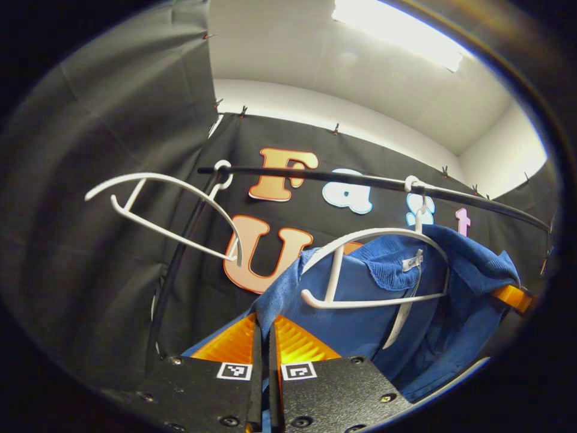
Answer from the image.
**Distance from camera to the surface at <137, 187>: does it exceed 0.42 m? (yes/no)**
No

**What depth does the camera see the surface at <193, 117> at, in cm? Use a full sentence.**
The z-distance from the camera to the surface at <193, 117> is 71.5 cm.

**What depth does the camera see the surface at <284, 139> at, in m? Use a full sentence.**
The distance from the camera to the surface at <284, 139> is 0.917 m.

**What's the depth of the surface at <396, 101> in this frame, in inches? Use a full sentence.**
From where the picture was taken, the surface at <396, 101> is about 62.7 in away.

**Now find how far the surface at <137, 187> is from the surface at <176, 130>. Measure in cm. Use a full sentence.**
The direct distance between the surface at <176, 130> and the surface at <137, 187> works out to 62.5 cm.

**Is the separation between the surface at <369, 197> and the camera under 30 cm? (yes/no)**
No

